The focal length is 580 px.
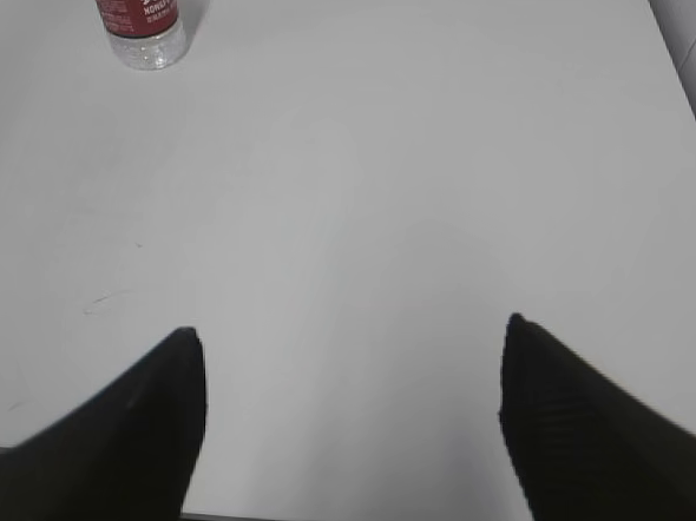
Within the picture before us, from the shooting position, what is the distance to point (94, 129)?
0.471 m

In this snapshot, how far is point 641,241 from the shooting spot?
1.380ft

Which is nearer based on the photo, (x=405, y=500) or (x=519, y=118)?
(x=405, y=500)

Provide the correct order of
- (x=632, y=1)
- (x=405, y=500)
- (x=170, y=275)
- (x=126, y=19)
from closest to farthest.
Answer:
(x=405, y=500)
(x=170, y=275)
(x=126, y=19)
(x=632, y=1)

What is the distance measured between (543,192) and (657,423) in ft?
1.270

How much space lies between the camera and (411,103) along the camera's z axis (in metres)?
0.499

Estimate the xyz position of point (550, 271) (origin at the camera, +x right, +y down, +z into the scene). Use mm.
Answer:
(141, 8, 403)

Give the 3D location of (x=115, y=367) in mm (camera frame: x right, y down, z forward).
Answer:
(-141, 64, 358)

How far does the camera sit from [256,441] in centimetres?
33.4

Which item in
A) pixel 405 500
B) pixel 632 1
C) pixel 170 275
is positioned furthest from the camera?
pixel 632 1

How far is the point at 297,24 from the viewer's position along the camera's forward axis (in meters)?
0.558

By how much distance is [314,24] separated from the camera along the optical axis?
55.9 centimetres

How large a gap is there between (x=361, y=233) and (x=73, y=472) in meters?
0.351

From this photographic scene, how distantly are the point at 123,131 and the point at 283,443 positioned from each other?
28.8cm

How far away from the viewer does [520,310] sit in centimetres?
38.5

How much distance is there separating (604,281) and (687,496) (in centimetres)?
36.3

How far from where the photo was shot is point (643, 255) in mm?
414

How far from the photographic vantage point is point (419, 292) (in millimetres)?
391

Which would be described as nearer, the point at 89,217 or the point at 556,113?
the point at 89,217

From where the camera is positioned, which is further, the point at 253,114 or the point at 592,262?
the point at 253,114

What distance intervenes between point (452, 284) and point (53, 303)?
262 mm

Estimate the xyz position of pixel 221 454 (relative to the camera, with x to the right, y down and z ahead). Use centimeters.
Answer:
(-7.0, 10.8, 33.0)

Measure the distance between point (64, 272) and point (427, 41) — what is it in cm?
37.7
